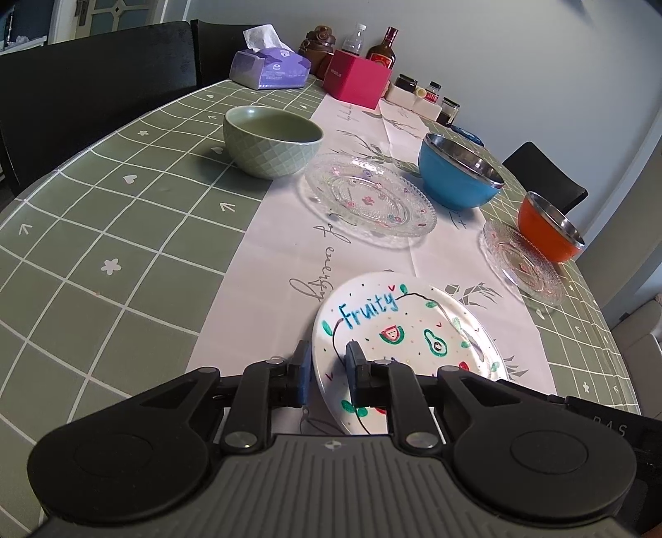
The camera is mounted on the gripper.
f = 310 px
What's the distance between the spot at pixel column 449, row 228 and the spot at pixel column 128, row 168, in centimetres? 35.1
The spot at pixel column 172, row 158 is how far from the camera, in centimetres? 26.0
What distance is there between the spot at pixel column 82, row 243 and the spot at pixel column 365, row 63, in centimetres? 68.2
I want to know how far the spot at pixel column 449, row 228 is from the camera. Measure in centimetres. 34.7
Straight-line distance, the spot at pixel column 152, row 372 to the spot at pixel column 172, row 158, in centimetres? 22.0
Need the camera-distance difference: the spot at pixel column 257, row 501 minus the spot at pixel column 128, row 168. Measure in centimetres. -18.5
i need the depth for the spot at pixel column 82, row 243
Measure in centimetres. 15.9
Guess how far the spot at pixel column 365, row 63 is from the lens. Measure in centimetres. 58.9
